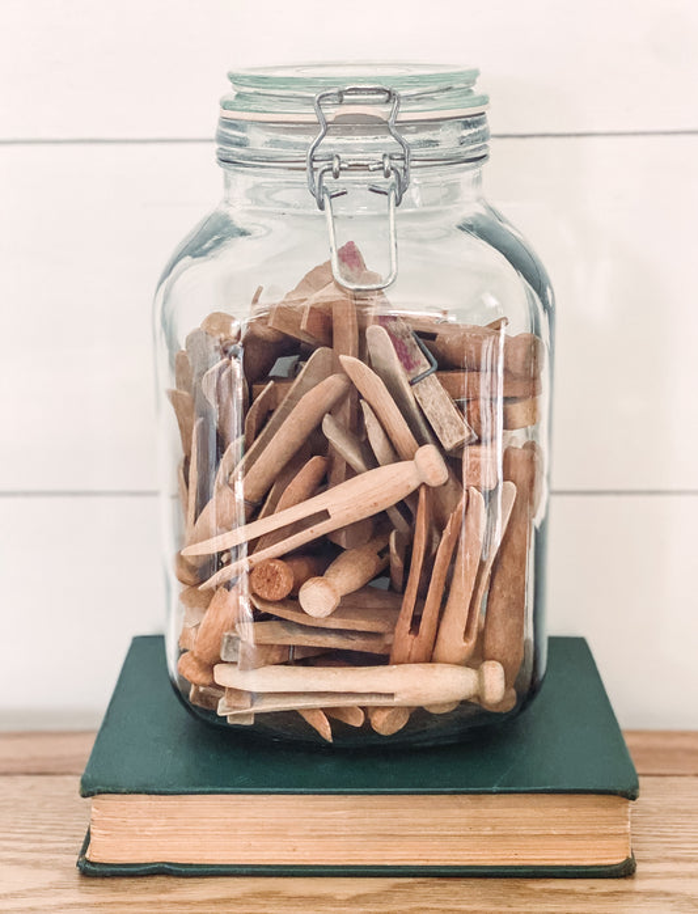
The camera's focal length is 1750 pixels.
The flat wooden peg located at (512, 570) has a depth from the camera of sixty-seven centimetres.
The glass jar lid located at (322, 79) has a depth from the camera of sixty-five centimetres.
The green book located at (360, 794) has a depth from the camera of sixty-six centimetres.
The glass jar located at (354, 420) has a depth from the camera of sixty-five centimetres.
Point (342, 279) has a depth from the camera of sixty-four centimetres.
The light wood peg located at (363, 685) has a depth from the camera of sixty-five centimetres.
Relative to the camera, the book cover located at (263, 766) sits at a depth of sixty-seven centimetres.
The vector from the glass jar lid located at (322, 79) to the glass jar located at (354, 420) has a length of thirteen centimetres.
